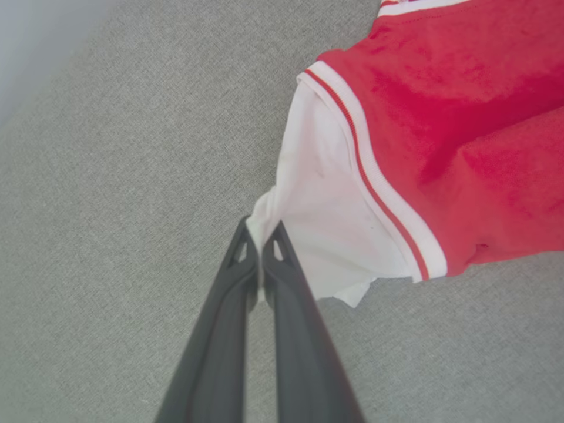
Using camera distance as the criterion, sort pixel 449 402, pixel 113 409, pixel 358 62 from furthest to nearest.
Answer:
pixel 113 409
pixel 449 402
pixel 358 62

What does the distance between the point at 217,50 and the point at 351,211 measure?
0.515ft

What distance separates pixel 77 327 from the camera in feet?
0.752

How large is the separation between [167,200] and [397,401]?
0.712ft

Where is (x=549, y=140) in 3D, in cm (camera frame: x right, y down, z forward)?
(15.1, -4.0, 15.9)

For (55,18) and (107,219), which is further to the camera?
(55,18)

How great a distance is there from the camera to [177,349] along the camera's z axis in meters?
0.215

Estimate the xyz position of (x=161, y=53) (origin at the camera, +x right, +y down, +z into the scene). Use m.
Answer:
(-0.096, -0.127, 0.220)

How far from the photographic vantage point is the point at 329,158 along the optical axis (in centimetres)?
16.4

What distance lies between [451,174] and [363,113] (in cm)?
6.2

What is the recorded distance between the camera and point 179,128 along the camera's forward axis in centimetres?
21.4

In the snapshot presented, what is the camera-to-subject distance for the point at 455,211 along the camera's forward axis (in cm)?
16.3

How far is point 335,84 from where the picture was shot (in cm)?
16.2

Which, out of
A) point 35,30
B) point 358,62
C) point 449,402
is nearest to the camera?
point 358,62

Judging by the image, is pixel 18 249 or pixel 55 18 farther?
pixel 55 18

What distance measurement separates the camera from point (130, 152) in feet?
0.725

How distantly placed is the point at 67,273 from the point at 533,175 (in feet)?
1.098

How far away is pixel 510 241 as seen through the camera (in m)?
0.166

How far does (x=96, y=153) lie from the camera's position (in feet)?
0.745

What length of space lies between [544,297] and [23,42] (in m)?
0.599

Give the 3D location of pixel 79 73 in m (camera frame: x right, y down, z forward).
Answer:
(-0.177, -0.121, 0.236)

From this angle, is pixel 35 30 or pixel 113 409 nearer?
pixel 113 409

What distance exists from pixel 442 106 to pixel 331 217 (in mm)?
97
